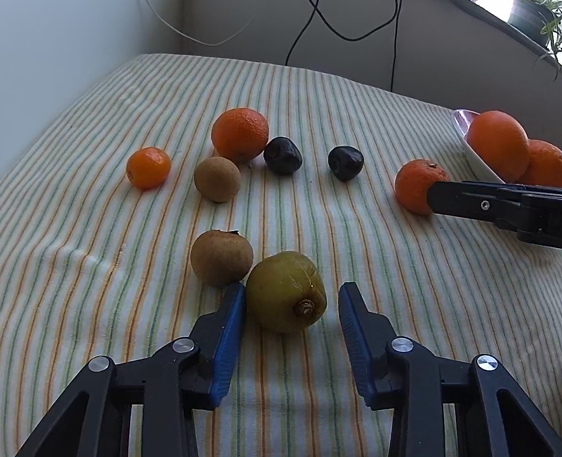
true distance pixel <478, 39> to the greenish kiwi seen at <286, 299> = 61.9 cm
sensor-to-pixel <330, 403> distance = 9.9 cm
the greenish kiwi seen at <286, 299> z distance from camera = 10.2 cm
